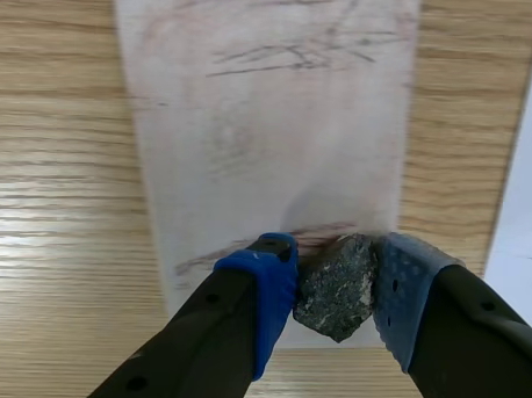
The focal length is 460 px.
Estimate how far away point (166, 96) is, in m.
0.098
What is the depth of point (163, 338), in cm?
8.3
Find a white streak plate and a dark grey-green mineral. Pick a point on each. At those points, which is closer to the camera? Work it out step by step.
White streak plate: at (270, 135), depth ≈ 10.1 cm
Dark grey-green mineral: at (337, 297), depth ≈ 12.9 cm
Compare the depths: 10.1 < 12.9
Closer to the camera: white streak plate
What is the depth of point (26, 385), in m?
0.156
